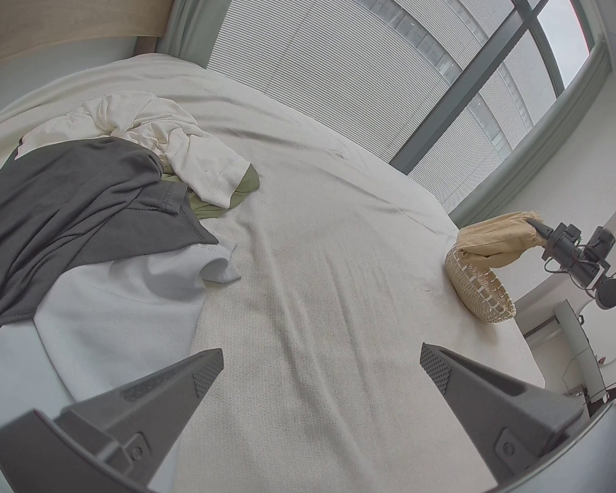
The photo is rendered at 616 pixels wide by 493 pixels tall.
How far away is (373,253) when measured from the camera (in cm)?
38.9

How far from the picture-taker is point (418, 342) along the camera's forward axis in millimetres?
289

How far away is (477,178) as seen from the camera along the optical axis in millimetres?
1393

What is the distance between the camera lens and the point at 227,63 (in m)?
0.815

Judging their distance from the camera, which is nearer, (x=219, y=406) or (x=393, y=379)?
(x=219, y=406)

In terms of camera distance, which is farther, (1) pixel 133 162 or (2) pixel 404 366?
(2) pixel 404 366

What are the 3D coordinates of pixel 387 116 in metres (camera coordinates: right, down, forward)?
(0.498, -0.833, 1.144)

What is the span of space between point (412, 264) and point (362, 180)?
32.4 cm

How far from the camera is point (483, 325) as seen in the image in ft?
1.407

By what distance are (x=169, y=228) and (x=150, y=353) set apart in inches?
4.50

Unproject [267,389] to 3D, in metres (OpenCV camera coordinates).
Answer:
(-0.037, 0.125, 0.159)

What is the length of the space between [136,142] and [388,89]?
4.419ft

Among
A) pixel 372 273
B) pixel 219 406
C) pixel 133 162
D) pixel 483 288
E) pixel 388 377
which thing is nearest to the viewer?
pixel 219 406

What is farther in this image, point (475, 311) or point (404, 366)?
point (475, 311)

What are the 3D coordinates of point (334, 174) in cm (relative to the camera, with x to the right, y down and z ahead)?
(6.8, -18.9, 52.7)

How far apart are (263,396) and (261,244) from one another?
6.85 inches

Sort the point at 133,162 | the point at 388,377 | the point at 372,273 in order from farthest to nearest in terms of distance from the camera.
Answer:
the point at 372,273, the point at 388,377, the point at 133,162

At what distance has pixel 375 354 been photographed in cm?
24.1

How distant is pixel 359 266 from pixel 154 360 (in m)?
0.301

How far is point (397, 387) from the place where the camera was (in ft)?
0.717

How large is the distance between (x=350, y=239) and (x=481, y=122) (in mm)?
1583

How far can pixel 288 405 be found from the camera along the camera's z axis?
0.157 metres

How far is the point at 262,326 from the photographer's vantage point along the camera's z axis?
199mm
